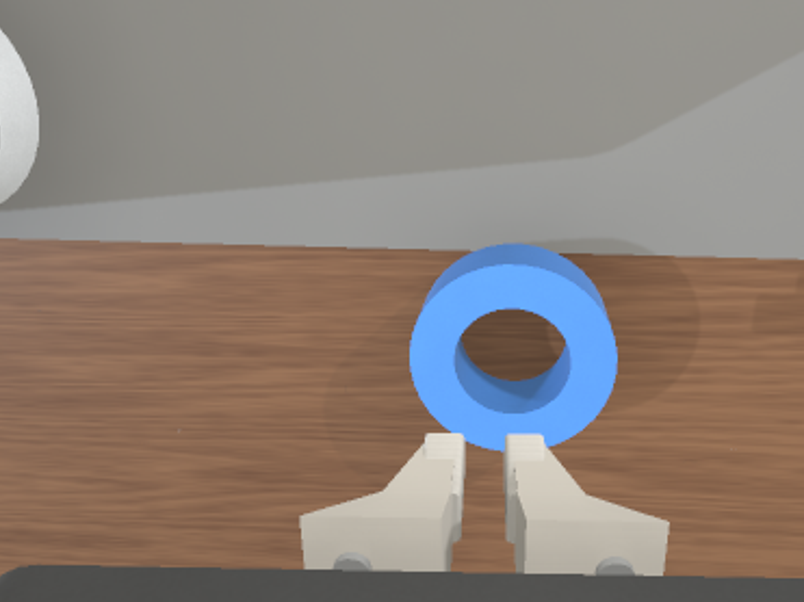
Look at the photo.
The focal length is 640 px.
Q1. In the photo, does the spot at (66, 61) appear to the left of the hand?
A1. Yep.

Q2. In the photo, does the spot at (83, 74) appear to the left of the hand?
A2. Yep.

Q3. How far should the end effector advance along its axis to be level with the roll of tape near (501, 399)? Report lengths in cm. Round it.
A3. Approximately 5 centimeters.

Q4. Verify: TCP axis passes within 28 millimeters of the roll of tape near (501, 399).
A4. Yep.

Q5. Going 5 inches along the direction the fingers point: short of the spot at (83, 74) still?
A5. Nope.

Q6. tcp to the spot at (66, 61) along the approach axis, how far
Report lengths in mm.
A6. 70 millimeters ahead.

